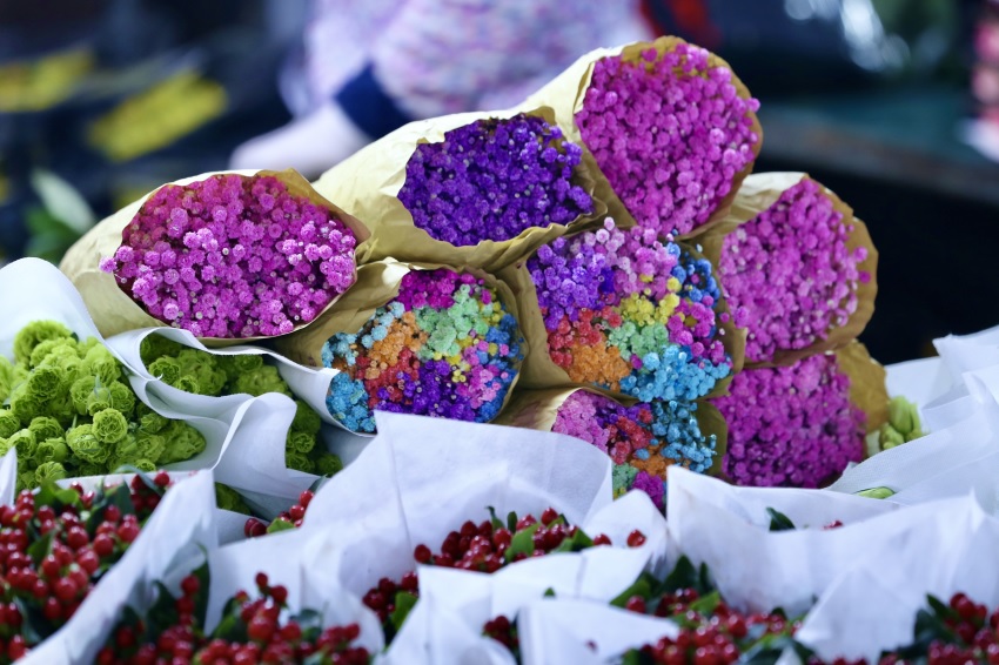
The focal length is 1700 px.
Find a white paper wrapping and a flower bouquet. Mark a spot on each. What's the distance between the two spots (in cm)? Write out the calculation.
White paper wrapping: pixel (453, 494), depth ≈ 106.5 cm
Flower bouquet: pixel (218, 257), depth ≈ 112.0 cm
Offset in the image plane ≈ 21.7 cm
Depth offset = 112.0 - 106.5 = 5.5 cm
Straight-line distance = √(offset in the image plane² + depth offset²) = √(21.7² + 5.5²) = 22.4 cm
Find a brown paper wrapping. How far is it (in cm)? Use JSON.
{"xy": [111, 237], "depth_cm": 112.7}
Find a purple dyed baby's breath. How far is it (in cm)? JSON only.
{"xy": [493, 182], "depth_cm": 117.9}
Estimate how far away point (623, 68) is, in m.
1.22
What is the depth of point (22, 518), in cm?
98.8
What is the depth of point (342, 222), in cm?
115.7
